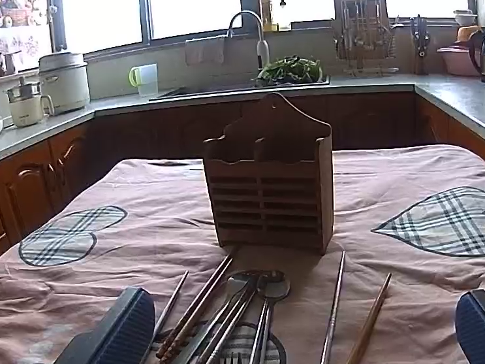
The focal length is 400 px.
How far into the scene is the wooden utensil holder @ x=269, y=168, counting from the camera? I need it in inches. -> About 18.1 inches.
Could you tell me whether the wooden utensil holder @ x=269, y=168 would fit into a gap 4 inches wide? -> No.
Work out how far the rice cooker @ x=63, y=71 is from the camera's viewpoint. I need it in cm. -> About 165.5 centimeters.
